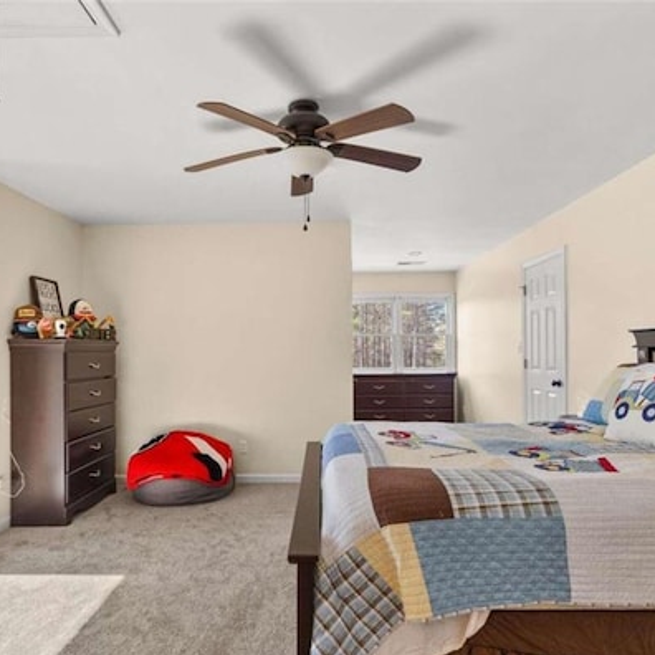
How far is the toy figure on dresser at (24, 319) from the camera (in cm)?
343.2
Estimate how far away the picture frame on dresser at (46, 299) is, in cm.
379.0
